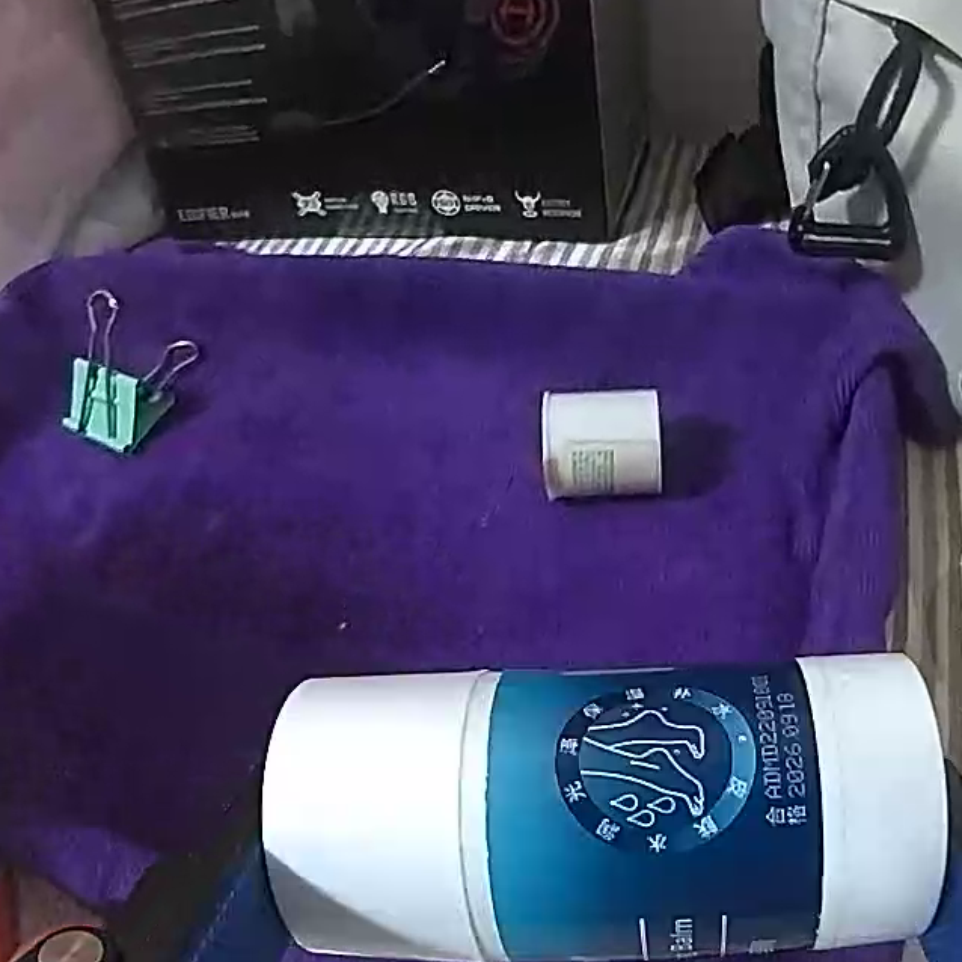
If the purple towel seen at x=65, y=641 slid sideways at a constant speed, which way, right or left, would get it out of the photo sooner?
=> left
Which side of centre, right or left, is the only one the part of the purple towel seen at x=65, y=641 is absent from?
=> right
